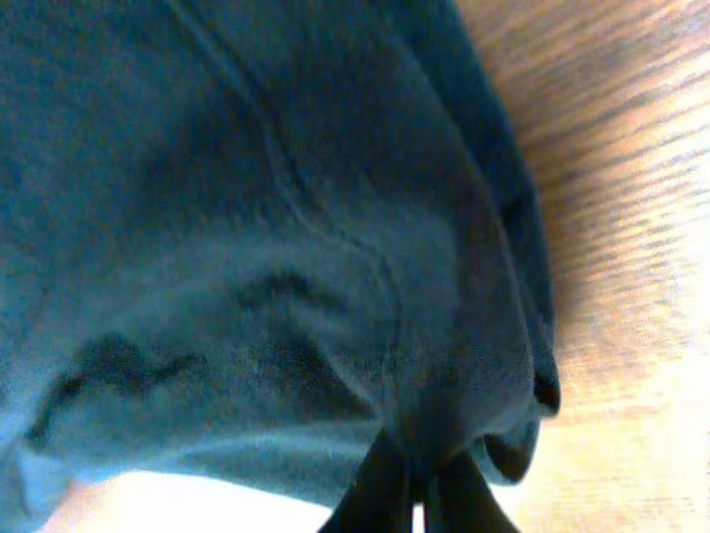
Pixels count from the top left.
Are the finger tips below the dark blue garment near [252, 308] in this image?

Yes.

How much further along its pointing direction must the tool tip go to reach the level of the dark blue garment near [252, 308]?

Roughly 2.3 centimeters.

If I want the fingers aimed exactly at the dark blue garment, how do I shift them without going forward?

The move is 3.7 centimeters to the left and 1.7 centimeters up.

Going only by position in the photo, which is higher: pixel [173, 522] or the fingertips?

In the photo, the fingertips appear higher than pixel [173, 522].

